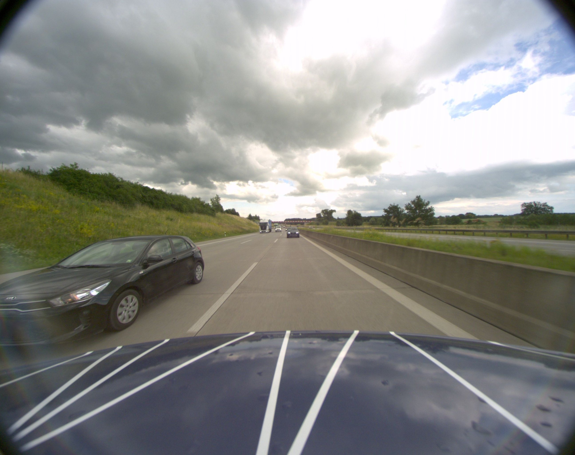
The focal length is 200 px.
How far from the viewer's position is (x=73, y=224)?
1841 cm

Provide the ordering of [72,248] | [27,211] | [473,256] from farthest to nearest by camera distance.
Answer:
[27,211]
[72,248]
[473,256]

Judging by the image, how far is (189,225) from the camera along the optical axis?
39.2 metres

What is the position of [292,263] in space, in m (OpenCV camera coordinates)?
(0.15, 1.55, 9.17)

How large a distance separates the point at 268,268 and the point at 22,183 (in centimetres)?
3139

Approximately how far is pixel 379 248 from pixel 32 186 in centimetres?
3554

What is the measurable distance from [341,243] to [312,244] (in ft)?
21.0

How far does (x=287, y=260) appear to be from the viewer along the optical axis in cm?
1010

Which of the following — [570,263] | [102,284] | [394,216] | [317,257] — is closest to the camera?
[102,284]

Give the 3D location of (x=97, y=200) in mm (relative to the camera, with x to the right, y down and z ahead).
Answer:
(-25822, -3899, 27336)

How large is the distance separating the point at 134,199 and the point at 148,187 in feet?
31.5

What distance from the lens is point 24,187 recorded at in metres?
20.0

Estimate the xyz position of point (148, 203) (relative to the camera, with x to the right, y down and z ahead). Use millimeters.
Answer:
(-26592, -5027, 38273)

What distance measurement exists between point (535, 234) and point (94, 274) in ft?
94.3

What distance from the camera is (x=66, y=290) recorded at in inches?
121

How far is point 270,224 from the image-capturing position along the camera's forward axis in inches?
2600

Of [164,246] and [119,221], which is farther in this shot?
[119,221]

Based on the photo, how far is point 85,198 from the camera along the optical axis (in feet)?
85.4

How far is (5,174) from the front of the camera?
21.6 metres

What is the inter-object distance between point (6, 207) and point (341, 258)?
2584 cm

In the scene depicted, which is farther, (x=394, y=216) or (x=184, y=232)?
(x=394, y=216)

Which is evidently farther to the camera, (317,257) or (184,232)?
(184,232)

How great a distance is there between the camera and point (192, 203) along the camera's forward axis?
58766 millimetres
